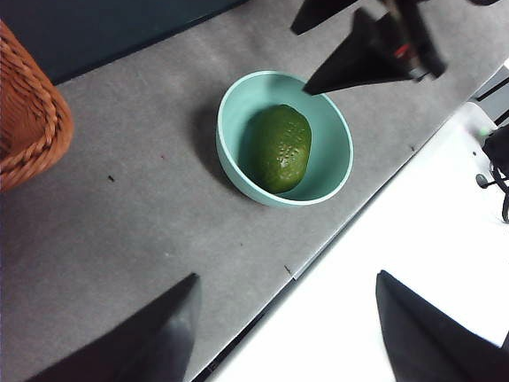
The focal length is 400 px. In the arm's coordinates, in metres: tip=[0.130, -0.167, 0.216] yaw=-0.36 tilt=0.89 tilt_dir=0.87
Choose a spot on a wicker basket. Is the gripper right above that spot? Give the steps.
Wicker basket: pixel (36, 121)
Where the gripper would land: (184, 343)
Error right in the picture ≈ -0.114 m
Error up in the picture ≈ 0.118 m
Picture right, in the arm's axes = (cos(yaw), sin(yaw)) = (cos(-0.36), sin(-0.36)) = (0.936, -0.352)
Picture up, in the arm's axes = (-sin(yaw), cos(yaw)) = (0.352, 0.936)
Move = error right × picture right + error up × picture up = -0.114 × (0.936, -0.352) + 0.118 × (0.352, 0.936) = (-0.065, 0.151) m
Goal = tip + move = (0.130, -0.167) + (-0.065, 0.151) = (0.065, -0.016) m
Length of the move = √((-0.065)² + 0.151²) = 0.164 m
Lined up (within 0.02 m)? 0.164 ≥ 0.02, so no
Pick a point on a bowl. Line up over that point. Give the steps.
Bowl: pixel (260, 90)
Where the gripper would land: (184, 343)
Error right in the picture ≈ 0.035 m
Error up in the picture ≈ 0.203 m
Picture right, in the arm's axes = (cos(yaw), sin(yaw)) = (cos(-0.36), sin(-0.36)) = (0.936, -0.352)
Picture up, in the arm's axes = (-sin(yaw), cos(yaw)) = (0.352, 0.936)
Move = error right × picture right + error up × picture up = 0.035 × (0.936, -0.352) + 0.203 × (0.352, 0.936) = (0.104, 0.178) m
Goal = tip + move = (0.130, -0.167) + (0.104, 0.178) = (0.234, 0.011) m
Length of the move = √(0.104² + 0.178²) = 0.206 m
Lined up before moving (within 0.02 m)? 0.206 ≥ 0.02, so no
